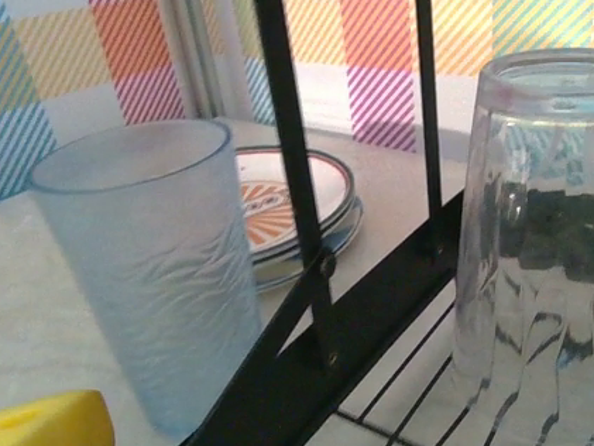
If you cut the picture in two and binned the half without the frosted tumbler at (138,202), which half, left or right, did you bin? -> right
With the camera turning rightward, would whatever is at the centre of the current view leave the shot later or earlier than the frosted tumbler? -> later
